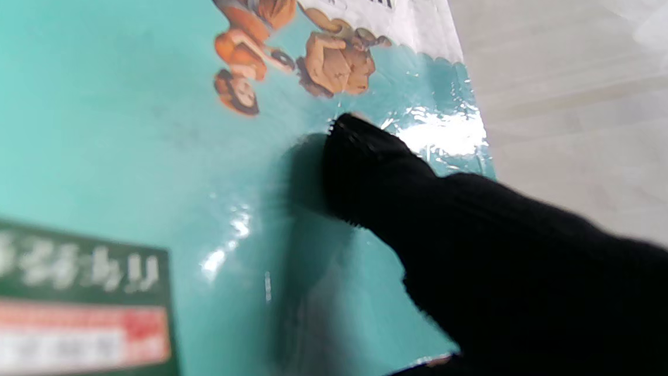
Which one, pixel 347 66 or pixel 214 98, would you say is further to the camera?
pixel 347 66

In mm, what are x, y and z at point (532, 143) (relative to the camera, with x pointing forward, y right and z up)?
(435, 269, 60)

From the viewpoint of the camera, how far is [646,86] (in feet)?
1.35

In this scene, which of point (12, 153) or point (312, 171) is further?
point (312, 171)

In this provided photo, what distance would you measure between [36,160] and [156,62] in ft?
0.12

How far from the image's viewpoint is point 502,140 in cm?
44.9

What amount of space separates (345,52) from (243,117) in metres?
0.06

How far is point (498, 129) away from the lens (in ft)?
1.49

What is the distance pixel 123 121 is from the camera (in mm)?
75

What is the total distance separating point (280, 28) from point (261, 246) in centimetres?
7.7

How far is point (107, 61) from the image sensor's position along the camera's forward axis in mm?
75

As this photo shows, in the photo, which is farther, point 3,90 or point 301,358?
point 301,358

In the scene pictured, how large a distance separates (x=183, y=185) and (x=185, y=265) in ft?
0.07

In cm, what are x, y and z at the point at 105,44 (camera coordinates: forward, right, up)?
(7.6, -5.5, 3.5)

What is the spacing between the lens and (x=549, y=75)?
45.2 centimetres

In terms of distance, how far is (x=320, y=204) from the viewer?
0.10 meters

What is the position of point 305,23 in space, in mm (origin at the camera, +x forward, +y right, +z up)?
(122, -11, 63)

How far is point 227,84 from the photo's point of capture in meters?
0.10

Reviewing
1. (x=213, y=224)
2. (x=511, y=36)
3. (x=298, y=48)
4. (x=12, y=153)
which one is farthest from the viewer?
(x=511, y=36)

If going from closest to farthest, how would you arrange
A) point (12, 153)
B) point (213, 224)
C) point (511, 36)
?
point (12, 153) → point (213, 224) → point (511, 36)

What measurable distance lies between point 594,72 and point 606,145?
107 millimetres

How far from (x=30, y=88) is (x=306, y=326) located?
0.09m

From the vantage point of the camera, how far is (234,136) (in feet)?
0.31
